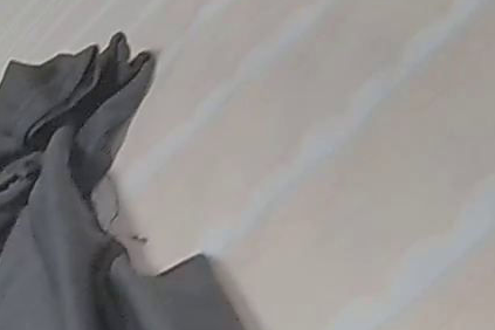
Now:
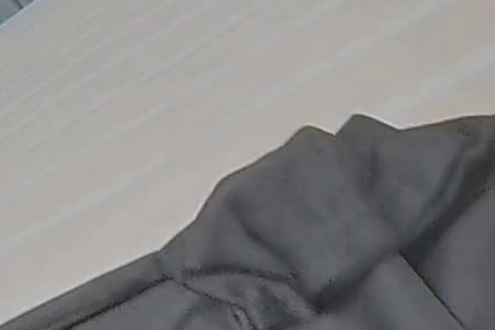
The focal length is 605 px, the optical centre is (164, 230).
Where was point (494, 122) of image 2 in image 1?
[119, 35]
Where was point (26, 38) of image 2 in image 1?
out of view
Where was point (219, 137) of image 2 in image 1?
hidden
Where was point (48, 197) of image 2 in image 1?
out of view
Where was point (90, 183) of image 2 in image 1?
out of view
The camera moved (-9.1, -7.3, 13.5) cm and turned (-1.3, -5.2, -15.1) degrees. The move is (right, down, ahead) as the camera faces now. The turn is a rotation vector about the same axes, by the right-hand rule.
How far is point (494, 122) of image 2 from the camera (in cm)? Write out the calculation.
Same point in image 1: (119, 35)
Lens distortion: too large to triangulate
Estimated depth ≈ 21.0 cm
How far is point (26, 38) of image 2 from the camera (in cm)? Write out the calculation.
Same point in image 1: out of view, so can't triangulate
Estimated depth ≈ 98.2 cm
